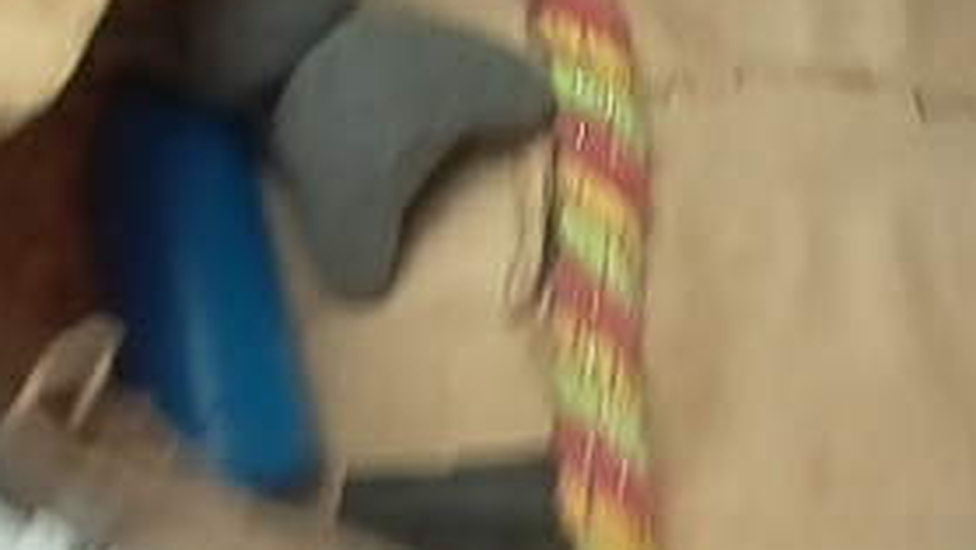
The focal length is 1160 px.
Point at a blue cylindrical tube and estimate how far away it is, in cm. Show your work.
Pixel: (187, 267)
Endpoints: (117, 311), (278, 275)
Size in the image = √((278 − 117)² + (311 − 275)²) = 165 px
True size ≈ 2.9 cm
Depth = focal length × true size / size in the image = 1160 × 2.9 / 165 = 20.4 cm
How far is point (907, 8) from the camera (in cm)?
23.8
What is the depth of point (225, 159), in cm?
21.4
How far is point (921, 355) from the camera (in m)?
0.230
